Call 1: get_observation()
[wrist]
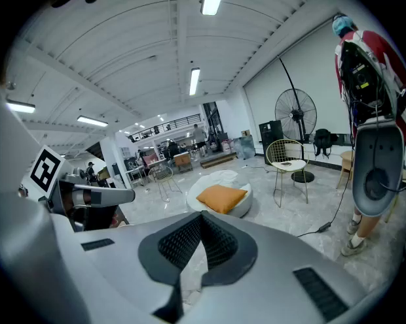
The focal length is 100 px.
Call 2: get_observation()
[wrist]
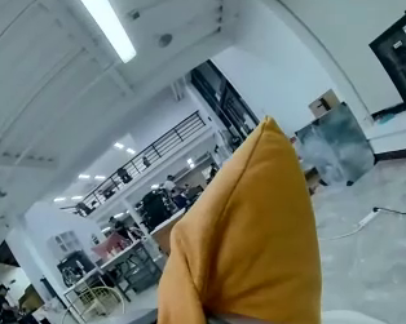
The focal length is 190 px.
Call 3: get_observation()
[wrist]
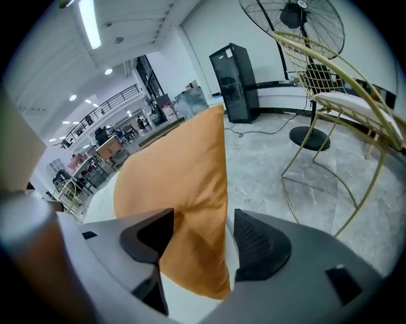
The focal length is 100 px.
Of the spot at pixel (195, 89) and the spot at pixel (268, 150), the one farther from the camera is the spot at pixel (195, 89).
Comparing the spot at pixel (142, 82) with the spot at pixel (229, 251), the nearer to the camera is the spot at pixel (229, 251).
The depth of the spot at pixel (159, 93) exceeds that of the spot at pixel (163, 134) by 1.9 meters.
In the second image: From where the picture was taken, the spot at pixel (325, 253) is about 1.2 meters away.
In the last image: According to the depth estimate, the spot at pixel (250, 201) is 0.5 meters from the camera.
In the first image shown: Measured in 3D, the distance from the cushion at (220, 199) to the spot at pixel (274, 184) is 1.1 meters.
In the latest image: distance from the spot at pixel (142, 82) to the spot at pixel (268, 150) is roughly 8.6 meters
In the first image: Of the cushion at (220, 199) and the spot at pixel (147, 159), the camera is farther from the spot at pixel (147, 159).
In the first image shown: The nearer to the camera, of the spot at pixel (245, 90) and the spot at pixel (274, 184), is the spot at pixel (274, 184).
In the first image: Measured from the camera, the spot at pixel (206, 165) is 3.8 meters away.
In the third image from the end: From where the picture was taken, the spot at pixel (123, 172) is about 3.6 meters away.
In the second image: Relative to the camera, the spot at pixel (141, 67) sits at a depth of 2.9 meters.
